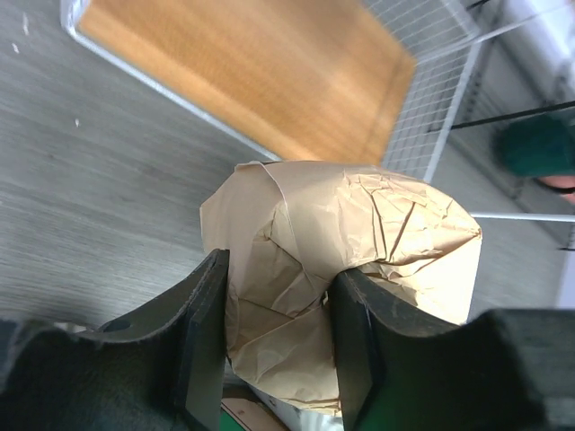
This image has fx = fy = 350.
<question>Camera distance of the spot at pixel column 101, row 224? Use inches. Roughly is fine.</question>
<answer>10 in, roughly.</answer>
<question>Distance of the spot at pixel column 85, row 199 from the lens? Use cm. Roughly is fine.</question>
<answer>Close to 25 cm.</answer>
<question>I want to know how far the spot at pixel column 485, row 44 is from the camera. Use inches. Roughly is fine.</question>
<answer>It's roughly 19 in from the lens.</answer>
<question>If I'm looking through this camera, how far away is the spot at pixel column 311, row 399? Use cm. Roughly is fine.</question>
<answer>13 cm from the camera.</answer>
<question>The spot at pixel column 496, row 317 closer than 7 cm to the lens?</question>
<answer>yep</answer>
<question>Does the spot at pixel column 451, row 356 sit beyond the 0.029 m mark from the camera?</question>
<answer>yep</answer>
